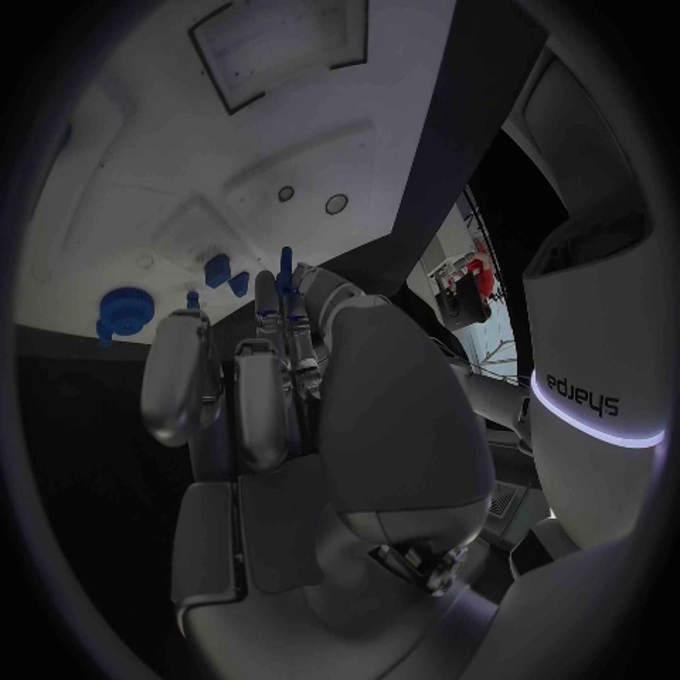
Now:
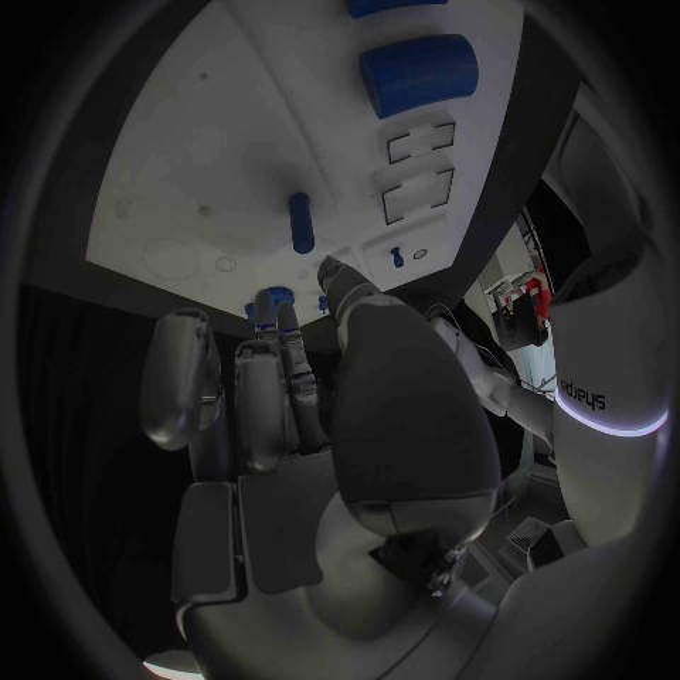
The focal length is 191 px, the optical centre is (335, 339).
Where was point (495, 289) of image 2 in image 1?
[437, 272]
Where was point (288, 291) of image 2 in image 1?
[139, 291]
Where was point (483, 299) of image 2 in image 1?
[426, 282]
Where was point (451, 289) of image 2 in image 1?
[392, 270]
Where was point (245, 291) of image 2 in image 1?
[86, 301]
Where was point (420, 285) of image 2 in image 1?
[349, 263]
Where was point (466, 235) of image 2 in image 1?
[411, 180]
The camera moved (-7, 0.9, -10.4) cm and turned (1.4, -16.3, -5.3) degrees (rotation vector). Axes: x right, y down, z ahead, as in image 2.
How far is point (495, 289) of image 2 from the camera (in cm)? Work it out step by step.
Match in image 1: (437, 272)
Lens distortion: too large to triangulate
Depth ~ 134.9 cm
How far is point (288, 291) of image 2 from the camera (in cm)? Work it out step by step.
Match in image 1: (139, 291)
Lens distortion: too large to triangulate
Depth ~ 27.1 cm
